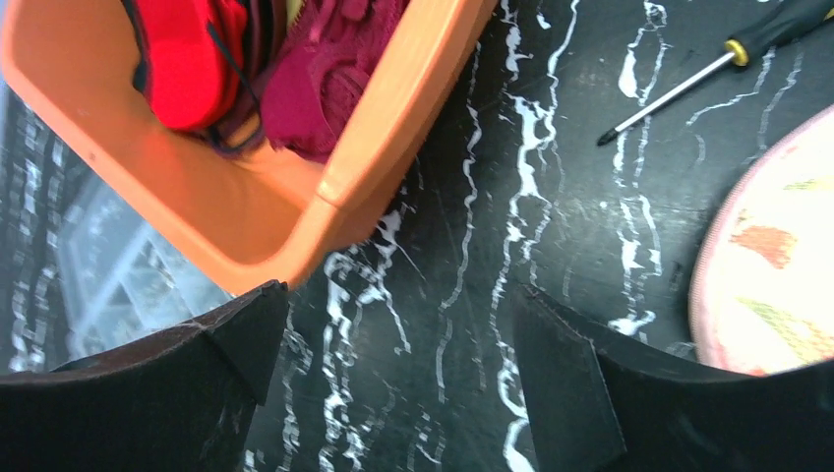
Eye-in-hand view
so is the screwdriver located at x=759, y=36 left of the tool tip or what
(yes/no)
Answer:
No
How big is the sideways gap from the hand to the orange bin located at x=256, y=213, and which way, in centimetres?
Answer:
Left: 9.9 centimetres
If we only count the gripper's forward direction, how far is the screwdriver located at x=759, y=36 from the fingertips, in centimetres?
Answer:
12.0 centimetres
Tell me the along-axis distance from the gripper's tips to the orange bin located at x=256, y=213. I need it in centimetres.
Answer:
11.7 centimetres
